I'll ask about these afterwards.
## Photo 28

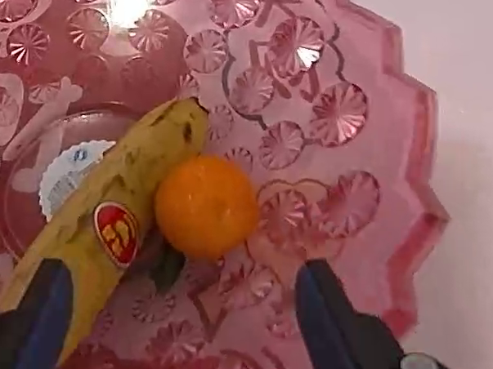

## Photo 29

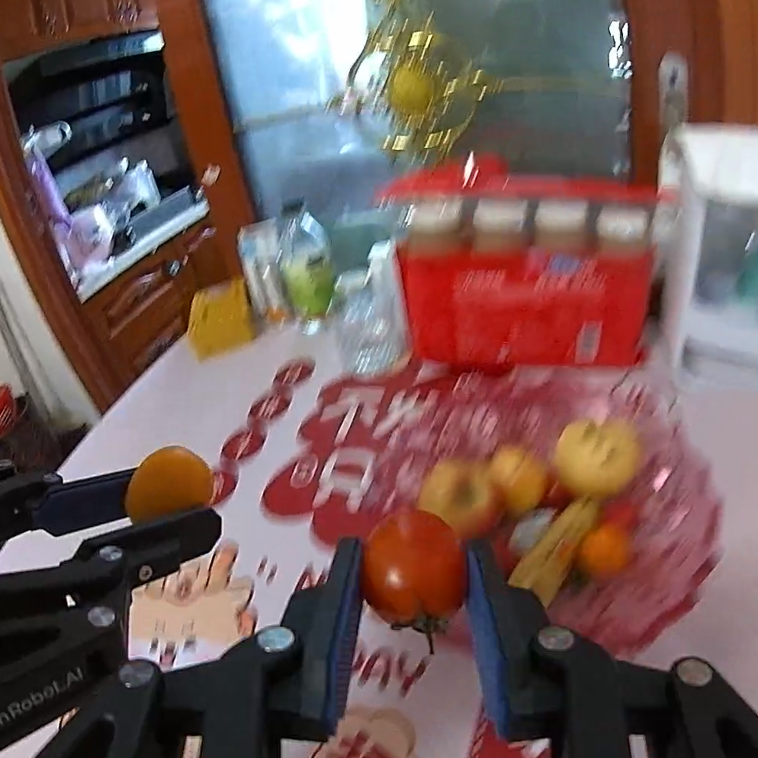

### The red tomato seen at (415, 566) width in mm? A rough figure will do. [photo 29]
26 mm or so.

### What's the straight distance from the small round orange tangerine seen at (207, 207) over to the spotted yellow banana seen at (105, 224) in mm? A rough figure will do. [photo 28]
About 38 mm.

